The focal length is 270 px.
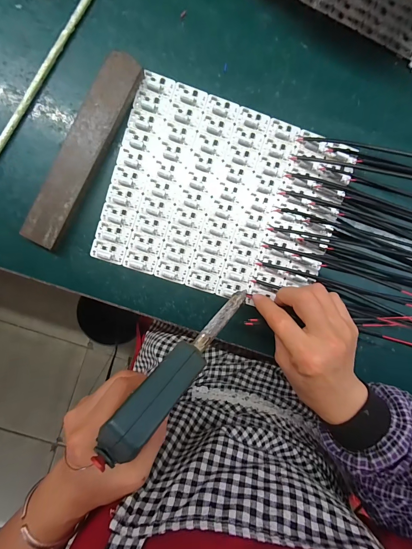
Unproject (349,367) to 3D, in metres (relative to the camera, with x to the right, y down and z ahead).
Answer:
(0.135, 0.088, 0.255)

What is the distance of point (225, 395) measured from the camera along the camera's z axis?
0.347m

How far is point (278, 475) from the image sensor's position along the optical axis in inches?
8.85

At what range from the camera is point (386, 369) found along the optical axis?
1.050 ft

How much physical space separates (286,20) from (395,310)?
332 mm

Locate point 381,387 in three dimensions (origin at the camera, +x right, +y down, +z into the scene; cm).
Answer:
(19.1, 12.3, 29.5)

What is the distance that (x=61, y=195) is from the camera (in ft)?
0.870

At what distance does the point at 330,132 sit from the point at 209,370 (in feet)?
1.048

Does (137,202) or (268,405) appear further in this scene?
(268,405)

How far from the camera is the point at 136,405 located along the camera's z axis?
0.175 meters

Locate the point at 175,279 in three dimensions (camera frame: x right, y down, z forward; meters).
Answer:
(-0.034, 0.006, 0.295)

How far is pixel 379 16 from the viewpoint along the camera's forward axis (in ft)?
0.905

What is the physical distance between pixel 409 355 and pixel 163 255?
31.0 centimetres

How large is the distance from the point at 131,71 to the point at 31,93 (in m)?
0.102

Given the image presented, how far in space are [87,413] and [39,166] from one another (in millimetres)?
247

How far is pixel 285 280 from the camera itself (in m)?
0.305

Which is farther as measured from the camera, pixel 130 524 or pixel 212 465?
pixel 212 465

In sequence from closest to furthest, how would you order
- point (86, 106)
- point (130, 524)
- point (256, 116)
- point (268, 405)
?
point (130, 524) < point (86, 106) < point (256, 116) < point (268, 405)

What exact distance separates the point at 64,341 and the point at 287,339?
0.924m

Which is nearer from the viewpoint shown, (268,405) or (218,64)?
(218,64)

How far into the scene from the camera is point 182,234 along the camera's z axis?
0.293 meters

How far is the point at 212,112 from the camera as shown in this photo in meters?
0.287

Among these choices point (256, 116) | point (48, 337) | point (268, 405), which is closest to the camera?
point (256, 116)
